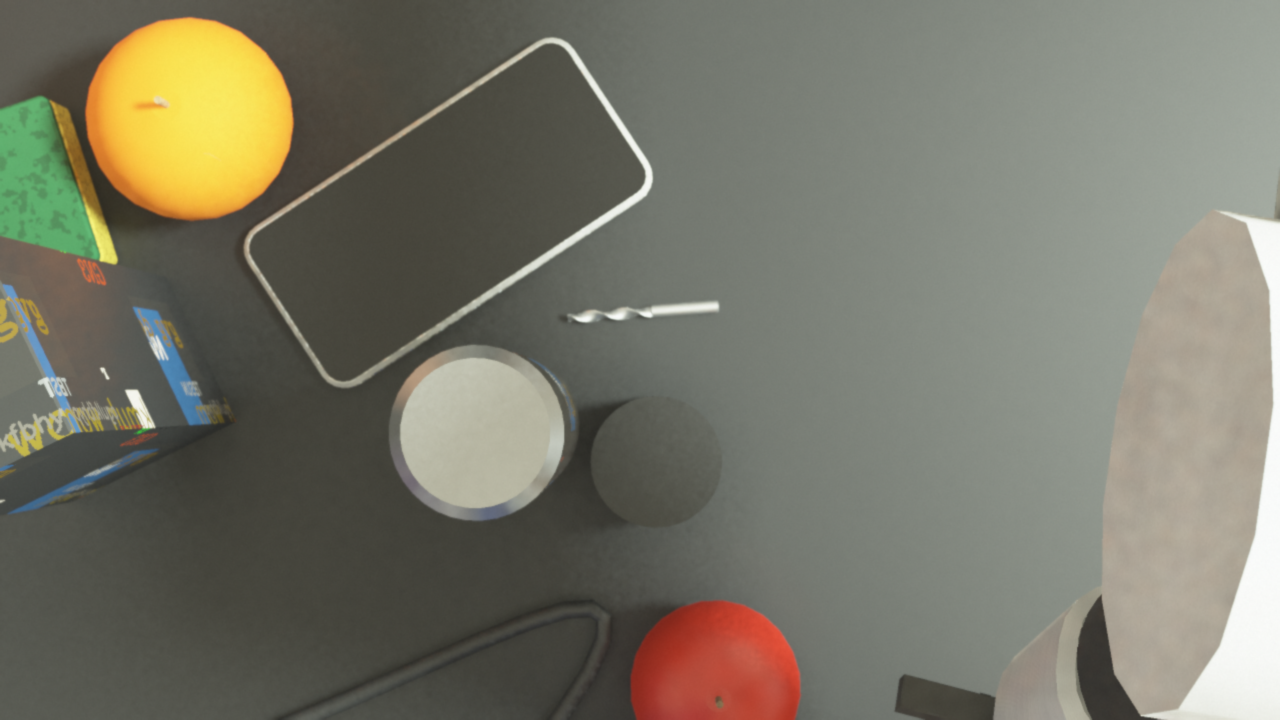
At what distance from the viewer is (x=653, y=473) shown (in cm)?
61.9

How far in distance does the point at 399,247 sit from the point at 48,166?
129mm

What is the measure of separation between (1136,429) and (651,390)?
0.992 feet

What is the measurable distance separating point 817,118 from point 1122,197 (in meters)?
0.119

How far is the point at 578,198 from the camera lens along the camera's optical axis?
2.149 ft

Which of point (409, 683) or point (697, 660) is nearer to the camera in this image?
point (697, 660)

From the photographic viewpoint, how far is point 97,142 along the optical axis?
61.1 cm

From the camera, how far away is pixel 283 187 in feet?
2.176

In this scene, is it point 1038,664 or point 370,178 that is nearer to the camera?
point 1038,664

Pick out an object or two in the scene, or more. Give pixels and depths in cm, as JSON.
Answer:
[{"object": "cylinder", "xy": [656, 461], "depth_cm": 61.9}]

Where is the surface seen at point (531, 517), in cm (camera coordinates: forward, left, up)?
(66.1, 4.1, -5.9)

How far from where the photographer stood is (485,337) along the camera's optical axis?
66.2 centimetres

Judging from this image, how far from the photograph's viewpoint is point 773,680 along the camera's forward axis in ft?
2.000

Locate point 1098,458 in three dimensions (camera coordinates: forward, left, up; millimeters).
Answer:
(661, -172, -37)

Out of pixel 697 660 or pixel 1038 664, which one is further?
pixel 697 660

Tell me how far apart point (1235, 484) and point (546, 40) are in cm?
39.9

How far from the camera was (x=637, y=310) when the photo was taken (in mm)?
658

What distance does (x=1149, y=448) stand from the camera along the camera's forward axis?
366 mm
